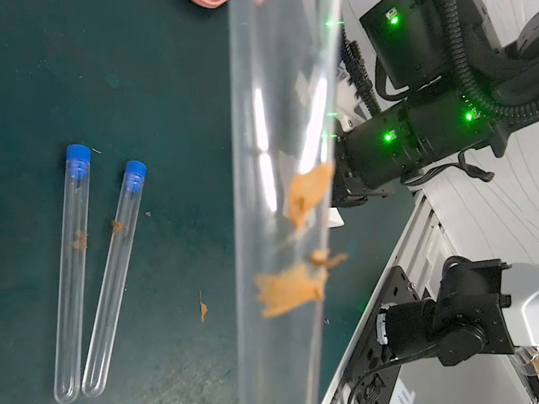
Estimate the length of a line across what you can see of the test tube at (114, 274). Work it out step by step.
True size ≈ 16.0 cm
Endpoints: (92, 396), (136, 161)
Size in the image = √((136 − 92)² + (396 − 161)²) = 239 px
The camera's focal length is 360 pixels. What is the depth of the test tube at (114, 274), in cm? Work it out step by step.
Distance from the camera = focal length × true size ÷ size in the image = 360 × 16.0 ÷ 239 = 24.1 cm
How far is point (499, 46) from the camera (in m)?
0.232
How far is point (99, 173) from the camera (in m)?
0.273
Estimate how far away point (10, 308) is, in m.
0.215
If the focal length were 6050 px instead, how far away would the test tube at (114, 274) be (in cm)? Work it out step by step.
Distance from the camera = focal length × true size ÷ size in the image = 6050 × 16.0 ÷ 239 = 405.0 cm
